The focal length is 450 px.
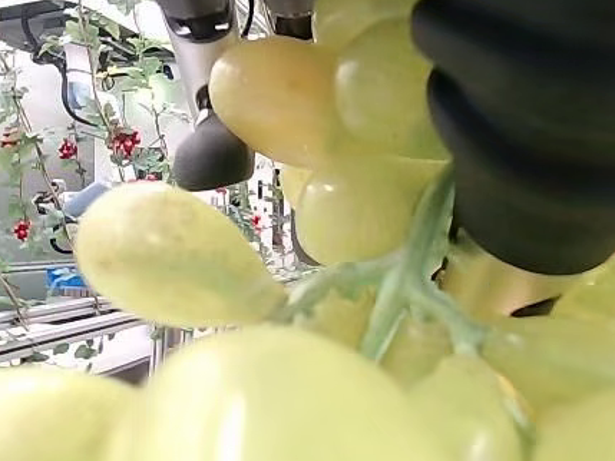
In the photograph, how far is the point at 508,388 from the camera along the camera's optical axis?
0.188ft

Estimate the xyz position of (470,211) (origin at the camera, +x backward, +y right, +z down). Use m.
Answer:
(-0.068, 0.026, -0.003)

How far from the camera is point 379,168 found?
0.263 ft

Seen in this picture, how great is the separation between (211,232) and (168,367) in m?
0.022

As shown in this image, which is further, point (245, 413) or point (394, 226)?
point (394, 226)

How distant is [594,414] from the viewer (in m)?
0.051

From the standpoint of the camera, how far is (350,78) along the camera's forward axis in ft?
0.251

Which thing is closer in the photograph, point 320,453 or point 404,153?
point 320,453

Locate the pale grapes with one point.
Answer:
(326, 440)

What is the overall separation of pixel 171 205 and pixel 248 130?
0.090 ft

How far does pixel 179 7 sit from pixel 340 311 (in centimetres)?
7.9

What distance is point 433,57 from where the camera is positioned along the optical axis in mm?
61

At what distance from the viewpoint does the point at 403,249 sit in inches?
2.91

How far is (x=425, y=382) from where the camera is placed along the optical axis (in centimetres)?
5.9

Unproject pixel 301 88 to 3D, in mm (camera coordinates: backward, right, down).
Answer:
(-85, -1, -26)

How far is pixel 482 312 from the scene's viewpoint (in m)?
0.073

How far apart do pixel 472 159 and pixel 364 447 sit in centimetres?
4.1
